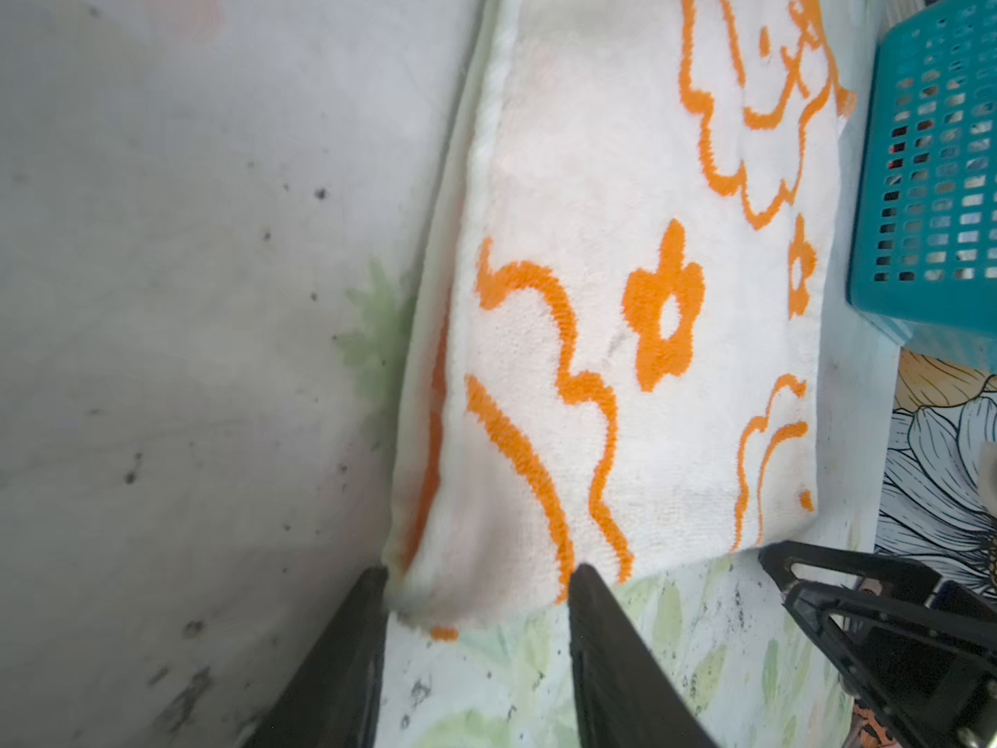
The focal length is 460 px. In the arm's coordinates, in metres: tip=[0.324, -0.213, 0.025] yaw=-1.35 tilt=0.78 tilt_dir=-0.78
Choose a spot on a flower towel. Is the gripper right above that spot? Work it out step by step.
Flower towel: at (608, 406)
Spot straight below the gripper: (453, 583)
Offset right in the image: about 0.056 m
Offset up in the image: about 0.029 m
Image right, in the arm's axes = (cos(yaw), sin(yaw)) = (cos(-1.35), sin(-1.35)) = (0.219, -0.976)
Image up, in the arm's axes = (-sin(yaw), cos(yaw)) = (0.976, 0.219)
Move = offset right * image right + offset up * image up = 0.056 * (0.219, -0.976) + 0.029 * (0.976, 0.219) = (0.041, -0.048) m
Goal = tip + move = (0.324, -0.213) + (0.041, -0.048) = (0.365, -0.261) m
Distance to move = sqrt(0.041^2 + (-0.048)^2) = 0.063 m
Lined up (within 0.02 m)? 0.063 >= 0.02, so no
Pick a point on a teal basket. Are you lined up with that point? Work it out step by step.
Teal basket: at (979, 188)
Spot straight below the gripper: (453, 583)
Offset right in the image: about 0.355 m
Offset up in the image: about 0.117 m
Image right, in the arm's axes = (cos(yaw), sin(yaw)) = (cos(-1.35), sin(-1.35)) = (0.219, -0.976)
Image up, in the arm's axes = (-sin(yaw), cos(yaw)) = (0.976, 0.219)
Move = offset right * image right + offset up * image up = 0.355 * (0.219, -0.976) + 0.117 * (0.976, 0.219) = (0.192, -0.321) m
Goal = tip + move = (0.324, -0.213) + (0.192, -0.321) = (0.516, -0.534) m
Distance to move = sqrt(0.192^2 + (-0.321)^2) = 0.374 m
Lined up (within 0.02 m)? 0.374 >= 0.02, so no
